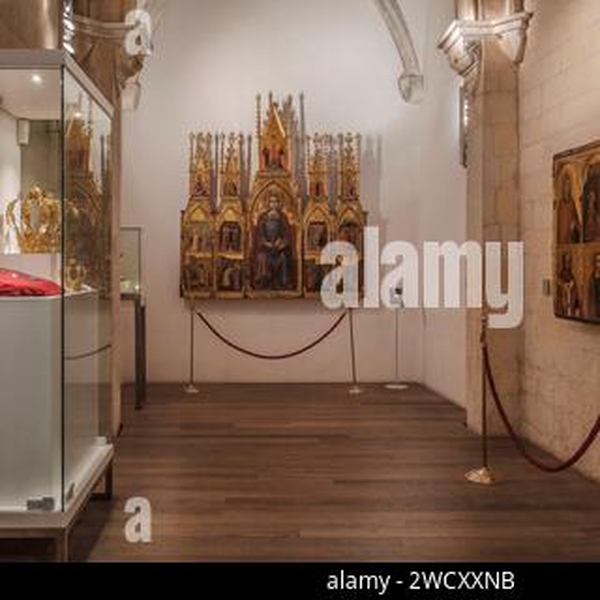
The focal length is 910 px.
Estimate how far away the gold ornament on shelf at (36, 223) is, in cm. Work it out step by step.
Opposite edges: (33, 186), (33, 253)
Physical span ≈ 35.5 cm
Span in pixels = 253 − 186 = 67 px
Depth = focal length × physical span / span in pixels = 910 × 35.5 / 67 = 482.2 cm
